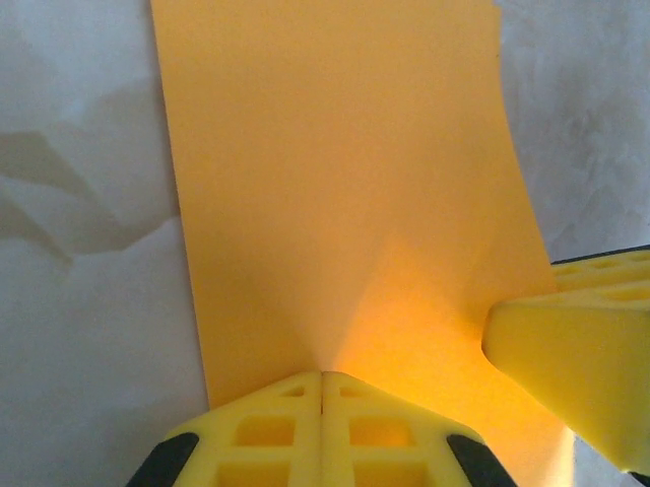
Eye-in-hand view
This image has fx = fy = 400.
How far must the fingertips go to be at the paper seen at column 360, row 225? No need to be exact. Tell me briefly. Estimated at 0.04 m.
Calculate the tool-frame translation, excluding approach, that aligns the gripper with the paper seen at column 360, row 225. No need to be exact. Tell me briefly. Shift 0.01 m to the right and 0.03 m up.
